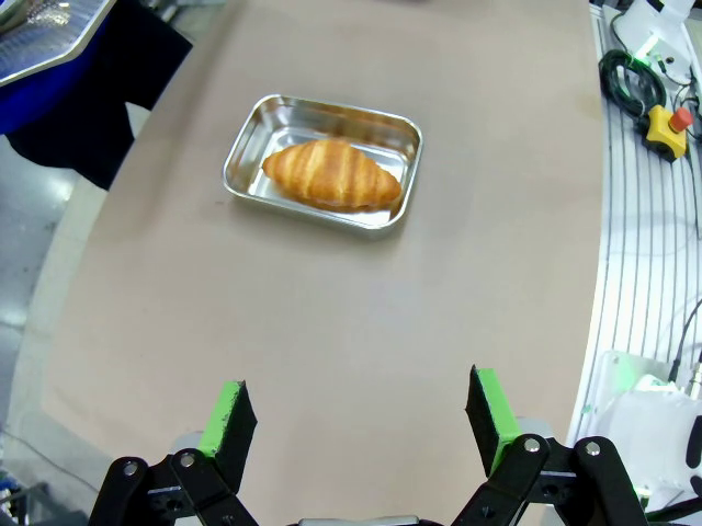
Camera-wise, the spot at pixel (547, 86) or the spot at pixel (103, 332), which is closer? Answer in a sentence. Answer: Weighing the spot at pixel (547, 86) against the spot at pixel (103, 332) for camera distance, the nearer is the spot at pixel (103, 332).
Give me the depth of the spot at pixel (396, 437). Roughly is fine. Answer in a sentence. Answer: The spot at pixel (396, 437) lies at roughly 36 centimeters from the camera.
Which sits further from the lens, the spot at pixel (161, 111) or the spot at pixel (520, 209)? Answer in a sentence. Answer: Checking the spot at pixel (520, 209) against the spot at pixel (161, 111), the farther from the camera turns out to be the spot at pixel (161, 111).
Given 20 centimeters, is the spot at pixel (106, 407) nearer the camera than that? Answer yes or no. Answer: No.
how far the spot at pixel (520, 209) from the spot at pixel (396, 437)
Roughly is fine. Answer in a sentence. Answer: Measured in 3D, the distance from the spot at pixel (520, 209) to the spot at pixel (396, 437) is 27 centimeters.
What's the range from the camera to the spot at pixel (312, 50)? Roughly is fine. Answer in a sentence. Answer: The photo places the spot at pixel (312, 50) at a depth of 49 centimeters.
Compute the norm of the vector from the spot at pixel (106, 407) to the spot at pixel (161, 111). Roughly is fine. Answer in a sentence. Answer: The distance from the spot at pixel (106, 407) to the spot at pixel (161, 111) is 39 centimeters.
